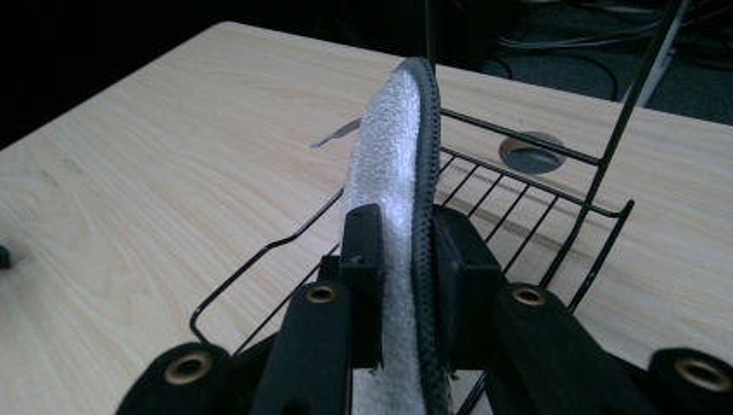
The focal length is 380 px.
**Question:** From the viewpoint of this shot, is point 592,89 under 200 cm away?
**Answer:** Yes.

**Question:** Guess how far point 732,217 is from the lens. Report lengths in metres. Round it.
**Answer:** 0.23 m.

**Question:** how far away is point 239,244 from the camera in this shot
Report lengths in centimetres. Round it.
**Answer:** 29 cm.

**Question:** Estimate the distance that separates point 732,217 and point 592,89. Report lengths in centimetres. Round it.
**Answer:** 117 cm.

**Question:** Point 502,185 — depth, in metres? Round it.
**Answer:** 0.27 m.

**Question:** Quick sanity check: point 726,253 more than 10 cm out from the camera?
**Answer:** Yes.

